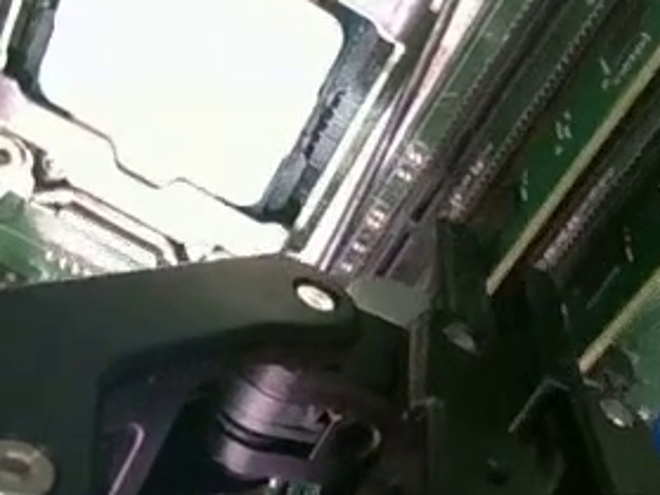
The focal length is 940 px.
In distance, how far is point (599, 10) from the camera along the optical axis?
151 millimetres

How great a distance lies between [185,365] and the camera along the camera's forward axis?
9.7 centimetres

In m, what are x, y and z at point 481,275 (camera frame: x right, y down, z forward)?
(0.024, 0.005, 0.148)

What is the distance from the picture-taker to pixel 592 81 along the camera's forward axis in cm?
15.3

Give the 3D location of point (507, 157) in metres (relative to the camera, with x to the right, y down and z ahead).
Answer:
(0.031, -0.016, 0.165)

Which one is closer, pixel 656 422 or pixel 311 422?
pixel 311 422

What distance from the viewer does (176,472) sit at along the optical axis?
4.15 inches

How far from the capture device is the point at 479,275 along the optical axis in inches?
5.78

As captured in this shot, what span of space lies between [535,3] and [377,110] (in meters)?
0.03

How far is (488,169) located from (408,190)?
0.01 metres

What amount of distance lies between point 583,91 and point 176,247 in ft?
0.26

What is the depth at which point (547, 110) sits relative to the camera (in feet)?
0.53

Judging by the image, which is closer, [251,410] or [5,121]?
[251,410]

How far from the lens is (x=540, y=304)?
0.478ft

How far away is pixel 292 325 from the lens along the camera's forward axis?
0.359ft

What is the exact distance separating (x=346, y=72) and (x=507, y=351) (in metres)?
0.06
